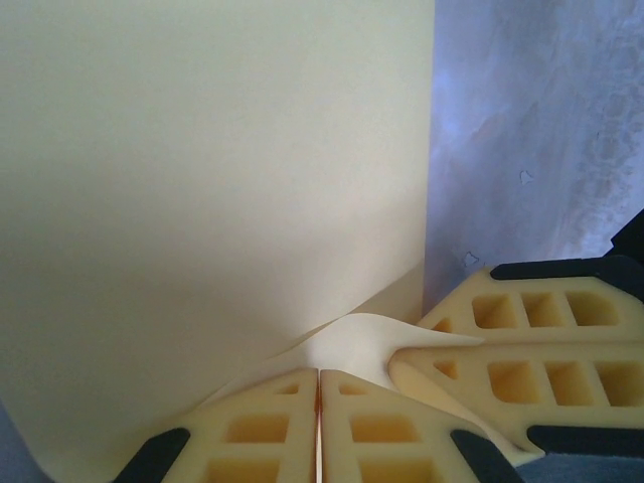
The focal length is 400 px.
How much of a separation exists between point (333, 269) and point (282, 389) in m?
0.029

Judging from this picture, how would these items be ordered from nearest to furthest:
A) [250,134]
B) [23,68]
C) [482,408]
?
[23,68] → [250,134] → [482,408]

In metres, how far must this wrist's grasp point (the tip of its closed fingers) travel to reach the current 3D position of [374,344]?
0.022

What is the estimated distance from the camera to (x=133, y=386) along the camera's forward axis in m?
0.064

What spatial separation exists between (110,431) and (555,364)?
0.097 m

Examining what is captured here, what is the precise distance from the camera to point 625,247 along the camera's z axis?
5.01 inches

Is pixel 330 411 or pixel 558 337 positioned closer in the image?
pixel 330 411

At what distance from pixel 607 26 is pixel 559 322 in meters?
0.192

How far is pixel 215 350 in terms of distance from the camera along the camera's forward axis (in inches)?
2.92

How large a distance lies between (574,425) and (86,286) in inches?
3.90

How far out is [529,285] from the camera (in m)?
0.111

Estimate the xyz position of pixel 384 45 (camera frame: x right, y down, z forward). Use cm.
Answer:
(1.6, -4.5, 9.0)

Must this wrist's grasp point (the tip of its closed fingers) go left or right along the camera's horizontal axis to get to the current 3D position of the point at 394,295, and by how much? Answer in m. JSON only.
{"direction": "right", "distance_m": 0.022}

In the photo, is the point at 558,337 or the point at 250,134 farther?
the point at 558,337

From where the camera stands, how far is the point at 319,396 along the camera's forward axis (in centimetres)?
8.2

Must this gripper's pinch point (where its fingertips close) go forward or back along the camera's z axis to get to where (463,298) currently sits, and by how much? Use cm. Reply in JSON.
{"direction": "forward", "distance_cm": 2.0}

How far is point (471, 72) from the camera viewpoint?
0.392ft

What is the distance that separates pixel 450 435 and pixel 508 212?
4.84 inches

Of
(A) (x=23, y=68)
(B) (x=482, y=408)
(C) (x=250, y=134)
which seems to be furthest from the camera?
(B) (x=482, y=408)

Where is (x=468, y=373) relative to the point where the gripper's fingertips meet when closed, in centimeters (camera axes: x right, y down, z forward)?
(3.8, -0.2, 0.6)

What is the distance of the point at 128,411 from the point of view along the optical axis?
0.210 ft

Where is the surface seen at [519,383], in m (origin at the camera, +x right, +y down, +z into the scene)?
(0.051, 0.035, 0.098)

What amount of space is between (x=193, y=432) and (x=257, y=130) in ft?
0.171

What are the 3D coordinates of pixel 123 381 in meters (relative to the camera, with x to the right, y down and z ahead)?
(-0.031, 0.022, 0.063)

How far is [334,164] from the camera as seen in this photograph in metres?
0.086

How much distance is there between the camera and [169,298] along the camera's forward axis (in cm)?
6.5

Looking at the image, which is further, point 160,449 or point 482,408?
point 482,408
